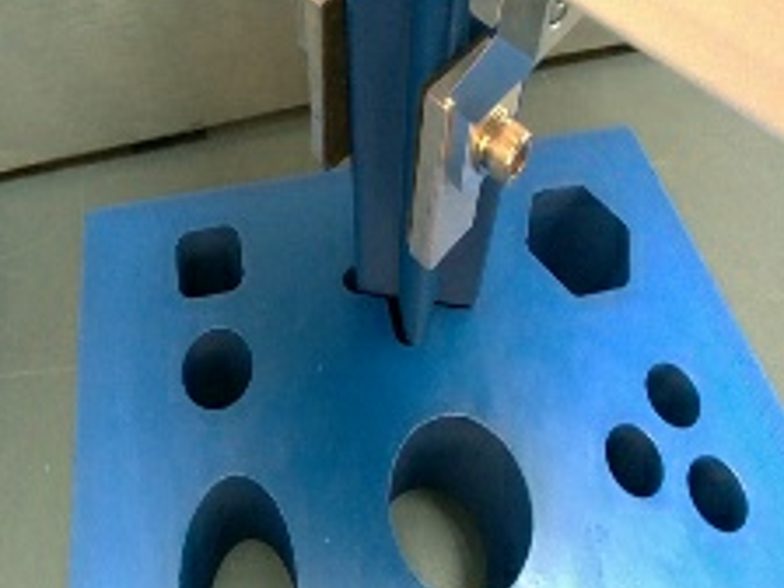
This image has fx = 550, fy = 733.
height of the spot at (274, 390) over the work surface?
Approx. 4.9 cm
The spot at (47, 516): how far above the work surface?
Approx. 0.0 cm
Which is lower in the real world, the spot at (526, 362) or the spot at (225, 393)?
The spot at (225, 393)
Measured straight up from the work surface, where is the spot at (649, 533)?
Approx. 5.0 cm
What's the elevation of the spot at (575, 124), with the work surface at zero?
Approx. 0.0 cm
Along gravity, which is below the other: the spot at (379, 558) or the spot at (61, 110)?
The spot at (61, 110)
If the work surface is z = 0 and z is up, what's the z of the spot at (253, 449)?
Approx. 4.9 cm
